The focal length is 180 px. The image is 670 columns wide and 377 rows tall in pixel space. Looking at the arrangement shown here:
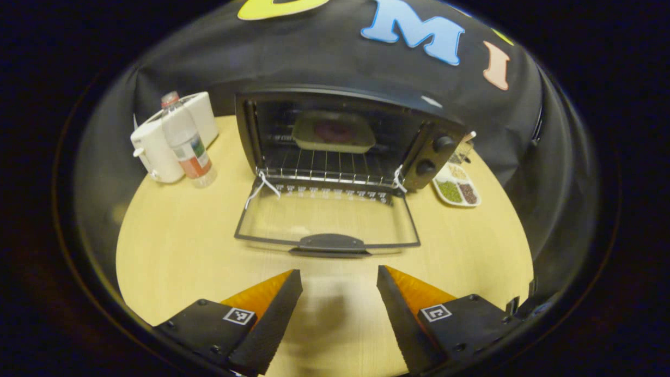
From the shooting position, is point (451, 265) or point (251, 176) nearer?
point (451, 265)

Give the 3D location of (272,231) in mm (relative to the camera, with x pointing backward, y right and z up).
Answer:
(-254, -98, -76)

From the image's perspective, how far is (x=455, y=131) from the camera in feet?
0.678

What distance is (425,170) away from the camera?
10.72 inches

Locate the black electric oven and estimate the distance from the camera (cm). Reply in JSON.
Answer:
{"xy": [432, 141], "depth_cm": 23.1}

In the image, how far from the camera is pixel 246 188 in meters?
0.311

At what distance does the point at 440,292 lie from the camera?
0.260ft

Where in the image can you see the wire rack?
(326, 165)

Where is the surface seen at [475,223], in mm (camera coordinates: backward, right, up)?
(-310, 337, -92)

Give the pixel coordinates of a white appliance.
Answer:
(157, 141)

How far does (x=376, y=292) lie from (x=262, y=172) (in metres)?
0.292

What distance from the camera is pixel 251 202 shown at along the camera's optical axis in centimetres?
27.8

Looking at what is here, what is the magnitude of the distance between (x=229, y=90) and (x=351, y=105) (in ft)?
1.637

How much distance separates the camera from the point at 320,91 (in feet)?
0.587

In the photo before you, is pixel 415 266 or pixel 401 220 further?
pixel 401 220

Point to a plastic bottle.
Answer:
[187, 144]

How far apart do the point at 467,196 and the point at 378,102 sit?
0.354 m

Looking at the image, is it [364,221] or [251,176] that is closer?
[364,221]

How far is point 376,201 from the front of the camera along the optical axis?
316mm

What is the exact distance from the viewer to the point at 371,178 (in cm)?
30.3

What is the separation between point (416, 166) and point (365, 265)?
205 mm
